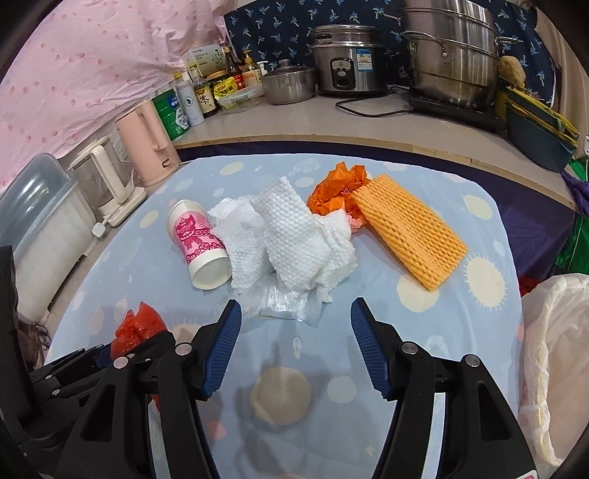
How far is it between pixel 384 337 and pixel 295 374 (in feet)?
0.394

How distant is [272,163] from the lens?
0.413 meters

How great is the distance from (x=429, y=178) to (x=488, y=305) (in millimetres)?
226

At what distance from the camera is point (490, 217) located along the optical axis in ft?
0.803

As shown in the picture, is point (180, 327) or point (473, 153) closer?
point (180, 327)

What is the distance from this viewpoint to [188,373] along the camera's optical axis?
6.6cm

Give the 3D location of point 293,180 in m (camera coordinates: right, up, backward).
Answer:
(-0.005, 0.109, -0.358)

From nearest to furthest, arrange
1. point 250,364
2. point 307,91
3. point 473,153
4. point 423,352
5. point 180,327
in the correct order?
point 423,352
point 250,364
point 180,327
point 473,153
point 307,91

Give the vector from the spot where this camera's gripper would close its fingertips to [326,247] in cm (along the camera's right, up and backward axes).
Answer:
(2.5, 3.7, -6.3)

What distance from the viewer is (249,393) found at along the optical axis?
166mm

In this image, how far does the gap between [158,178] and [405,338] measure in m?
0.698

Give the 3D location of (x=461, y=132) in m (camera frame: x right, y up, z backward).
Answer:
(0.376, 0.263, -0.367)

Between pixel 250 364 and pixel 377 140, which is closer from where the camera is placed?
pixel 250 364

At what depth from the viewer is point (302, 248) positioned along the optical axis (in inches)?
7.33

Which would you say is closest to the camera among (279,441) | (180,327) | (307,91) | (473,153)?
(279,441)

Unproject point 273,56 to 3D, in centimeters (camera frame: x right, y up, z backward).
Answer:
(-10.7, 91.3, -80.2)

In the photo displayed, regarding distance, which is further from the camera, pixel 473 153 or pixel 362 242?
pixel 473 153

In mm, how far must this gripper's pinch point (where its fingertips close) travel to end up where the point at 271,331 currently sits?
90

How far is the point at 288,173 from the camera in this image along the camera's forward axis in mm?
376

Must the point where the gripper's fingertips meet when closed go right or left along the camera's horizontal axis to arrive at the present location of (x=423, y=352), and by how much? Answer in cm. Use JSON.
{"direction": "right", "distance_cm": 4.7}

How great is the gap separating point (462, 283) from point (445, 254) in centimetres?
3.9

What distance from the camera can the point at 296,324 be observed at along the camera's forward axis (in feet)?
0.675

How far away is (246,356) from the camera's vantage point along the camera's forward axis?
19.0 cm

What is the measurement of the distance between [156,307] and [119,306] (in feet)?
0.271

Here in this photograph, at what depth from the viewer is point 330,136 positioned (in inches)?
15.88

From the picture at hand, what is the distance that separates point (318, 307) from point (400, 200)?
0.145m

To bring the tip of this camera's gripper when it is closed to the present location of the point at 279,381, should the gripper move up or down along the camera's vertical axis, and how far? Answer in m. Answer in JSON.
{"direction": "down", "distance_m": 0.078}
